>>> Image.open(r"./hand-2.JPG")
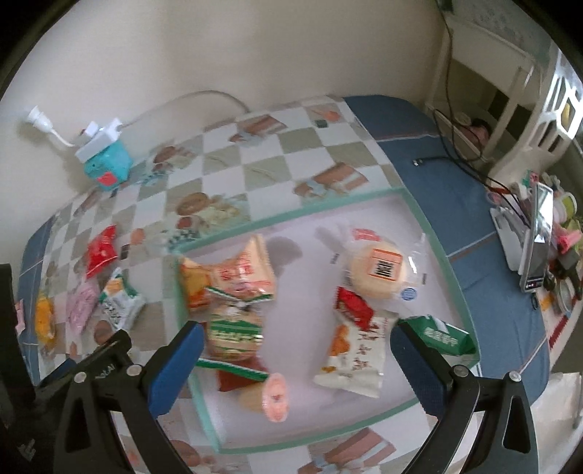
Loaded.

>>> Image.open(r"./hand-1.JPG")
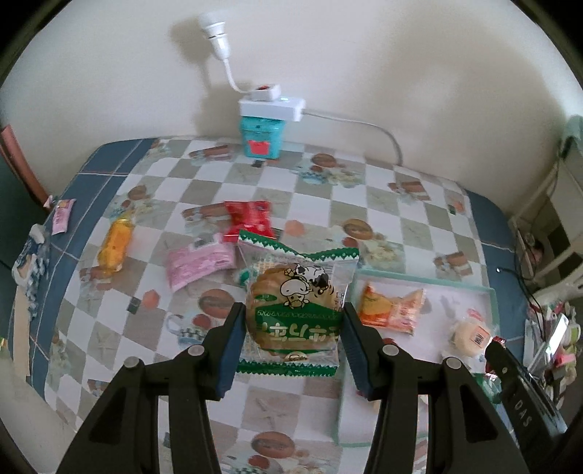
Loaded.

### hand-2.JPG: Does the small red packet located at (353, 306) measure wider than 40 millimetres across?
No

